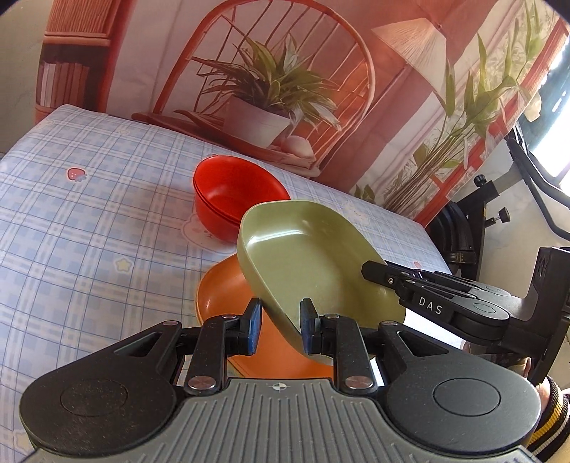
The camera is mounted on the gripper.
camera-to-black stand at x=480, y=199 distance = 77.5 centimeters.
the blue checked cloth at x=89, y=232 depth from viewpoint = 21.8 centimeters.
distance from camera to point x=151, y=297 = 21.6 centimeters.
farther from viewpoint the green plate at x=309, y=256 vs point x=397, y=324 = The green plate at x=309, y=256.
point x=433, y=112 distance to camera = 54.2 centimeters.
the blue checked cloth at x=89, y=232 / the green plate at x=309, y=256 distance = 21.8 centimeters.
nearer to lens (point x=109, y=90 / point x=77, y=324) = Point x=77, y=324.
